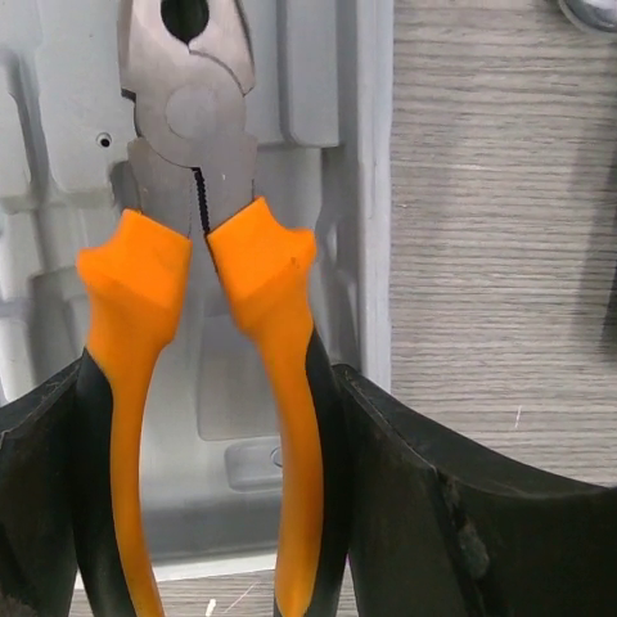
The along-axis distance from the fingertips to the pliers works out to 21 mm.
Taken left-right from the claw, the pliers is located 4 mm left.
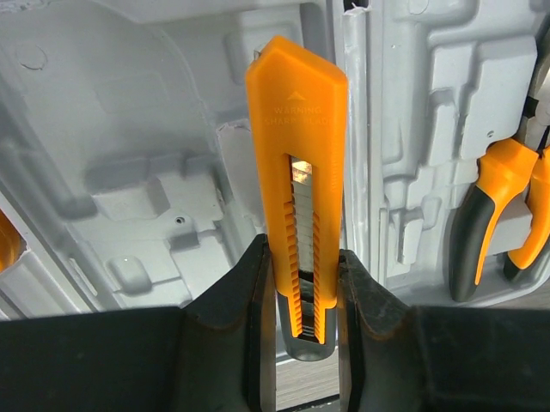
The along-axis distance from the fingertips to the pliers at pixel (x=534, y=158) works out to 42 mm.
Taken left-right from the claw, the pliers at pixel (x=534, y=158) is located 101 mm right.
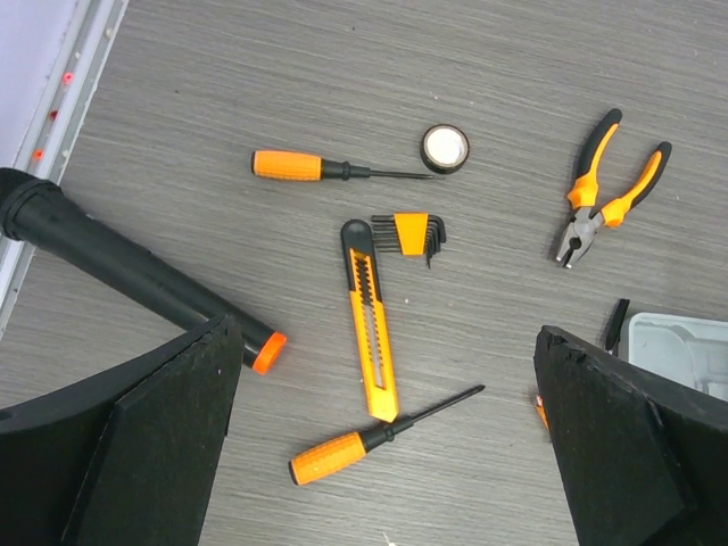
The along-axis distance from the fingertips to the orange-and-black pliers works out to 221 mm.
Taken left-right from the claw, the orange-and-black pliers is located 165 mm right.
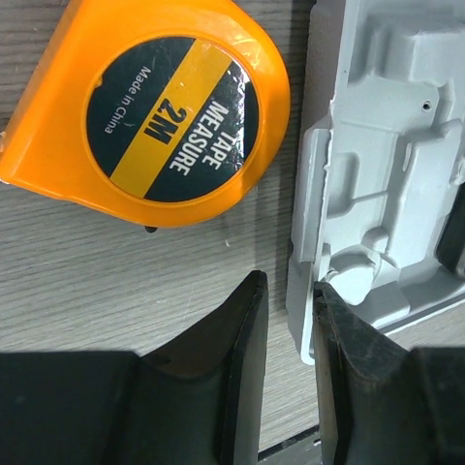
Taken left-right from the claw, the orange tape measure is located 32 mm left.
